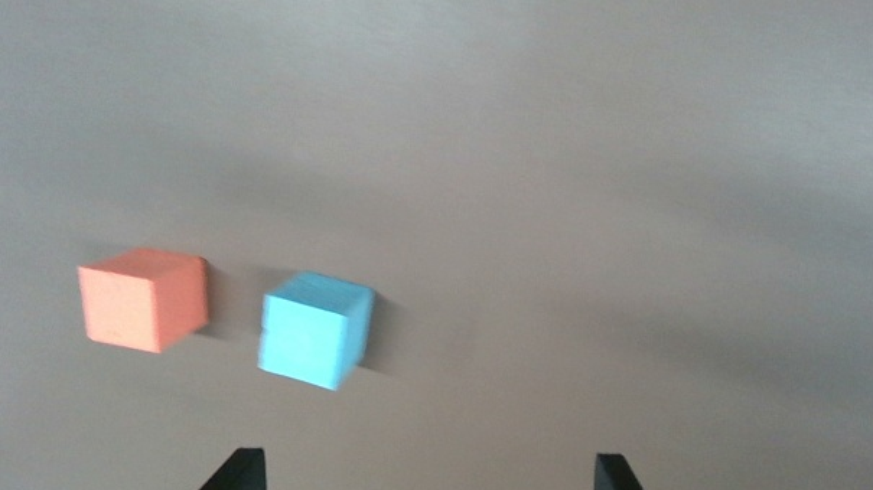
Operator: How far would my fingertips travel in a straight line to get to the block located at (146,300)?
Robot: It's 33 centimetres.
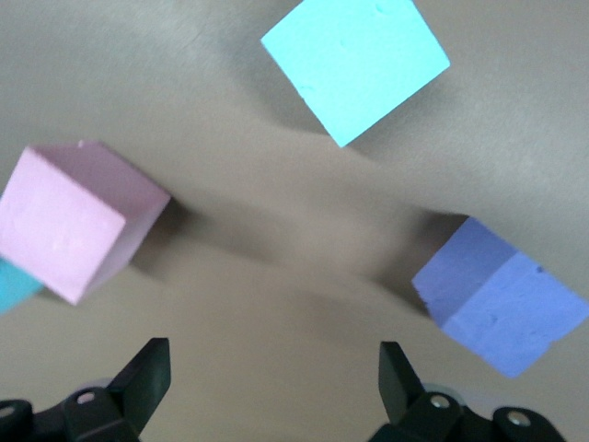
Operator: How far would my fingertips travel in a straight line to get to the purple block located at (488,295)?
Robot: It's 12 centimetres.
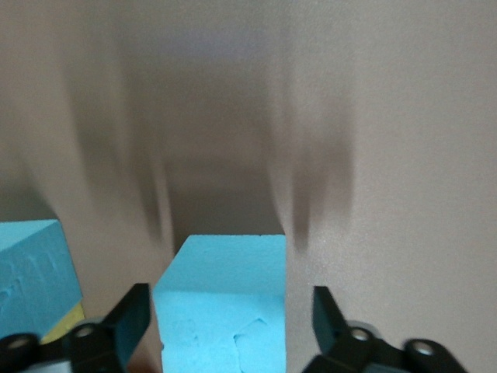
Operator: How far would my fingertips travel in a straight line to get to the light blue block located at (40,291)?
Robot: It's 11 centimetres.
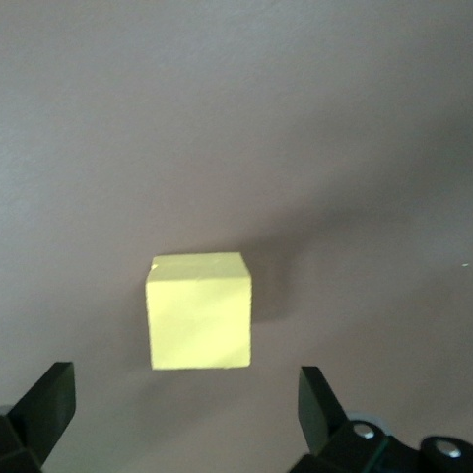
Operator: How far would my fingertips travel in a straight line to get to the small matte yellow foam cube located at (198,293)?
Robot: It's 7 centimetres.
